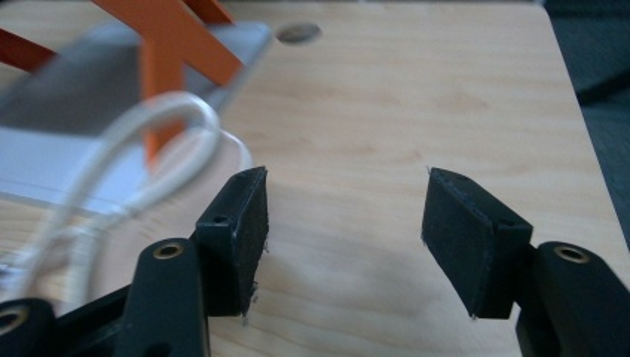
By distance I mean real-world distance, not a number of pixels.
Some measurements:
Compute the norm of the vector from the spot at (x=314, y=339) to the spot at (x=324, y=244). approximately 5.1 cm
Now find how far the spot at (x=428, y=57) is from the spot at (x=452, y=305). approximately 22.8 cm
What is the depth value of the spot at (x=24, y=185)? approximately 23.5 cm
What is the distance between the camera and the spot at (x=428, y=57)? approximately 29.9 cm
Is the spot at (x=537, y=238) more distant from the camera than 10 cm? yep
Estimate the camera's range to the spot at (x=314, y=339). approximately 15.4 cm
